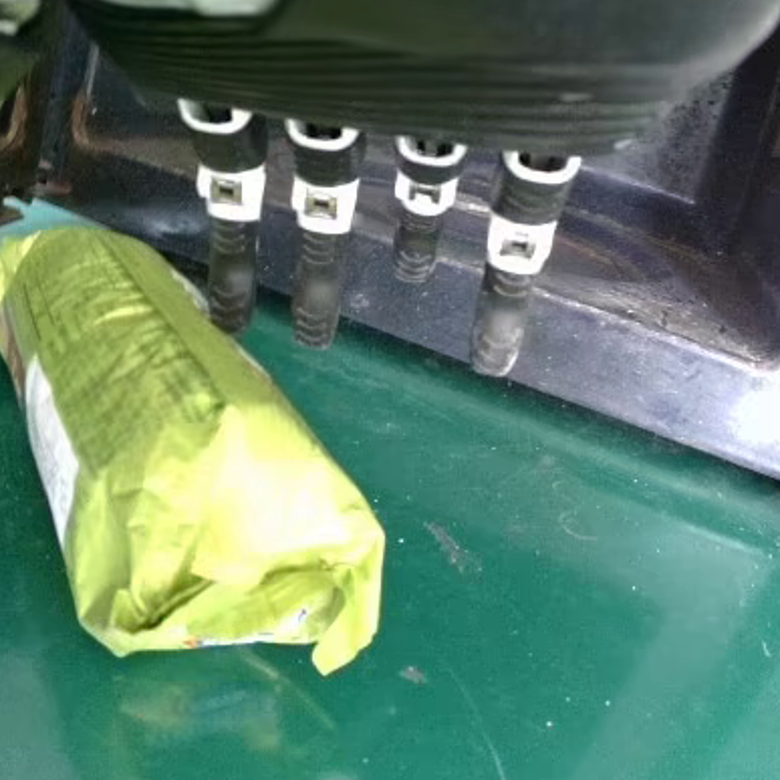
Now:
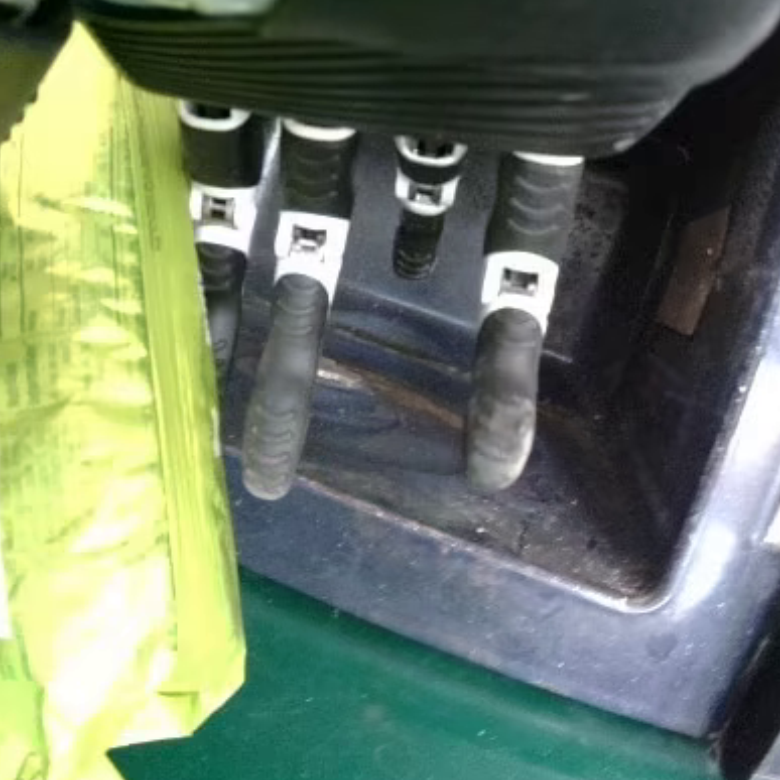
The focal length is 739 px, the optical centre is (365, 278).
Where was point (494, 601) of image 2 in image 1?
[644, 366]
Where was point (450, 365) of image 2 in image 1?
[583, 209]
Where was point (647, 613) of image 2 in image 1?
[772, 376]
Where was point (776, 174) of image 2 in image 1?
out of view
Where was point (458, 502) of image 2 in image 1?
[607, 294]
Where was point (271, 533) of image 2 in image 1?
[454, 316]
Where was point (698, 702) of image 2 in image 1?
out of view
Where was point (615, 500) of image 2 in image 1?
[740, 305]
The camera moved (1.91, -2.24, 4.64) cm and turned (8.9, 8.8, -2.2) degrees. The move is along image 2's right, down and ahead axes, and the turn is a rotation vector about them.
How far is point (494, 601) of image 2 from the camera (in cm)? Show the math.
In image 1: (644, 366)
Lens distortion: too large to triangulate
Estimated depth ≈ 20.2 cm
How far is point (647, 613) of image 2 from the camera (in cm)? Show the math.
In image 1: (772, 376)
Lens distortion: too large to triangulate
Estimated depth ≈ 19.0 cm
